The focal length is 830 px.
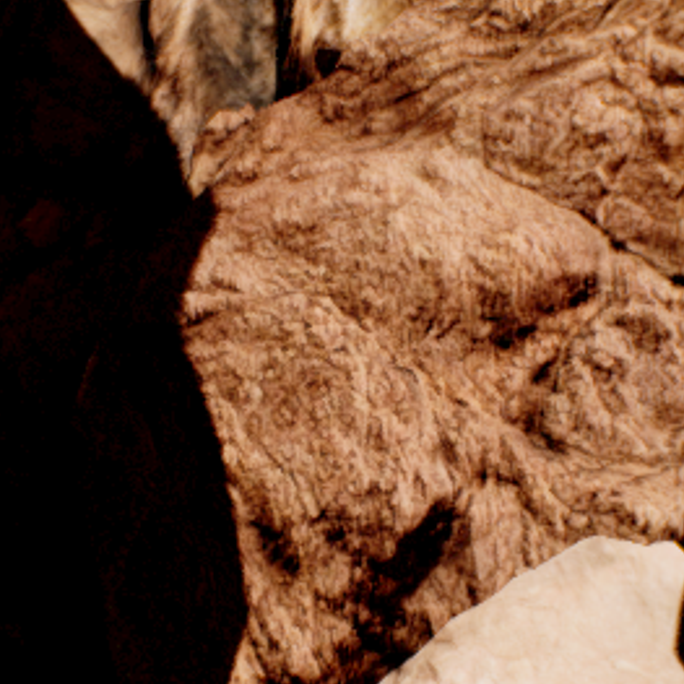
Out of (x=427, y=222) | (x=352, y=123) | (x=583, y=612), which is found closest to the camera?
(x=583, y=612)

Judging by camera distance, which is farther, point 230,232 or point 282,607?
point 230,232

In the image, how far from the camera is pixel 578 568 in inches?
151

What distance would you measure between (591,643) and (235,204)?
330 centimetres

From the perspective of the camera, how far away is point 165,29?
7801 millimetres

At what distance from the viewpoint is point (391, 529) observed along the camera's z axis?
148 inches

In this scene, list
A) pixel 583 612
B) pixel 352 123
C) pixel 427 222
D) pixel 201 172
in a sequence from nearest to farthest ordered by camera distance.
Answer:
pixel 583 612 → pixel 427 222 → pixel 352 123 → pixel 201 172

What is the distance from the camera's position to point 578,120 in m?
4.69

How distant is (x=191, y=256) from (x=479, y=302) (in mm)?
1803

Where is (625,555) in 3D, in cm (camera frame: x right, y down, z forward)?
(131, 100, 386)

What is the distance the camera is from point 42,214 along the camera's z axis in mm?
6290

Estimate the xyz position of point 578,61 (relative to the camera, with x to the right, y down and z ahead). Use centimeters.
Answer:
(130, -153, 484)

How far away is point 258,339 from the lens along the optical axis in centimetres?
434

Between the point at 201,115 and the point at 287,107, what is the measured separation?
1.44 m

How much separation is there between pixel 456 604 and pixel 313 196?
95.4 inches

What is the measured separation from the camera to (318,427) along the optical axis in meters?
3.99

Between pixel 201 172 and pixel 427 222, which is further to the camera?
pixel 201 172

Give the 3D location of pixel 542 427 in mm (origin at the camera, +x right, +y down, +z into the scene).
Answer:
(1013, 453, 4267)

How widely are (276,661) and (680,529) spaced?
2.00 meters

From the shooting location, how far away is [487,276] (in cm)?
430

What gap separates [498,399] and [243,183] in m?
2.54

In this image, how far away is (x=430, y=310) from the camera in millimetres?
4280
